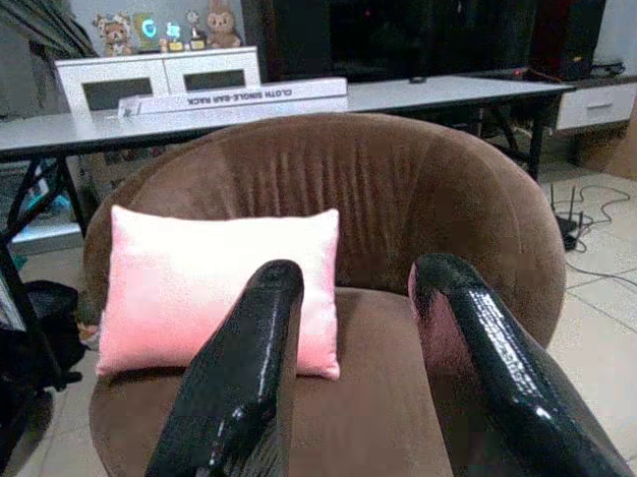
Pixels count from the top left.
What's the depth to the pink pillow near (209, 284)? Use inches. 25.6
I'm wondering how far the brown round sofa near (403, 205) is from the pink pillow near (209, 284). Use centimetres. 42.0
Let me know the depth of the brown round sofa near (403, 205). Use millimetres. 849
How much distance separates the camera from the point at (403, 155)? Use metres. 0.858
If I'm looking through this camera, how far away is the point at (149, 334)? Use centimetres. 64.4
